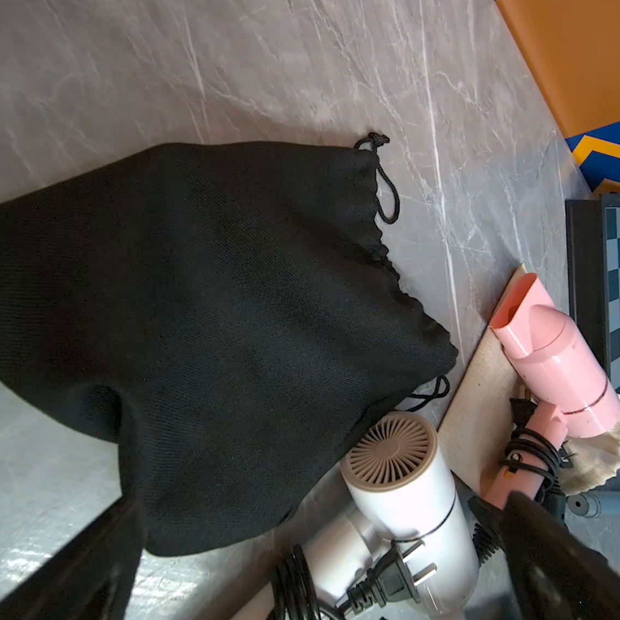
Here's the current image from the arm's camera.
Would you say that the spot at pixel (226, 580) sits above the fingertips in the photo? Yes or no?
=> No.
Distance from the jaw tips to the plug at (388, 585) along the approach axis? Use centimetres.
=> 6 cm along the approach axis.
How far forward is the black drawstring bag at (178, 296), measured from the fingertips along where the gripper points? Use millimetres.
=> Approx. 86 mm.
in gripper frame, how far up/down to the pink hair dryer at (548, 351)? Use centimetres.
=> You'd move 9 cm down.
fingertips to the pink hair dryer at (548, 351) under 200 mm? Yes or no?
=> No
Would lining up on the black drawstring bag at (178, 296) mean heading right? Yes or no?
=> No
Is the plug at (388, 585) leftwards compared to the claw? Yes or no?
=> No
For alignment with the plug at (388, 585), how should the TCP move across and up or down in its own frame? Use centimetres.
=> Shift 4 cm right and 14 cm down.
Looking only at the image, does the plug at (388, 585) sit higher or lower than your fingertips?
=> In the image, the plug at (388, 585) appears lower than the fingertips.
